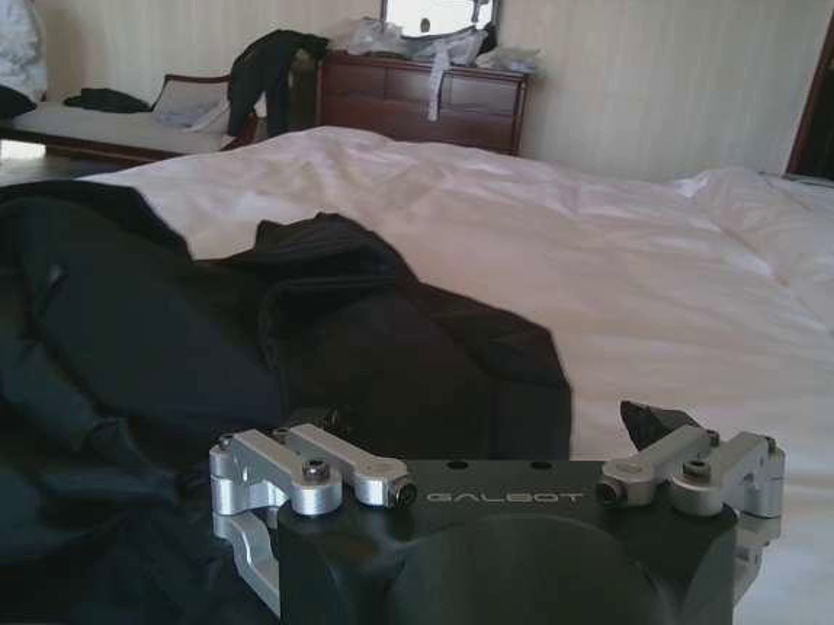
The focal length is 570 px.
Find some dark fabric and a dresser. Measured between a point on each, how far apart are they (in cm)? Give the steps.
Dark fabric: pixel (102, 101), depth ≈ 359.9 cm
Dresser: pixel (369, 93), depth ≈ 310.3 cm
Difference across the image ≈ 178.8 cm
Depth difference = 359.9 - 310.3 = 49.6 cm
Total distance = √(difference across the image² + depth difference²) = √(178.8² + 49.6²) = 185.6 cm
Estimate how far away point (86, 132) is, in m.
3.096
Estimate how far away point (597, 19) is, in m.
3.224
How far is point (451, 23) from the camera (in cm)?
332.2
